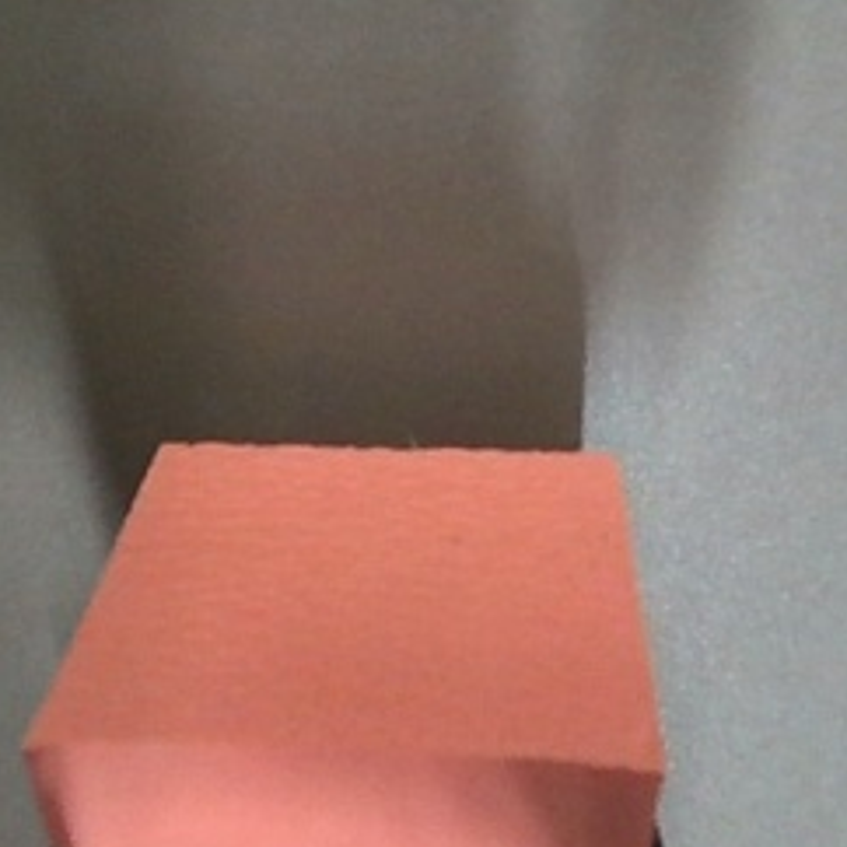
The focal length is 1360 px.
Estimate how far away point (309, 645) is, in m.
0.136
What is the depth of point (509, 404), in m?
0.191
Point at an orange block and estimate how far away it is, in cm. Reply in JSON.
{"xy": [344, 740], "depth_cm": 12.3}
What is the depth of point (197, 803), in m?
0.126
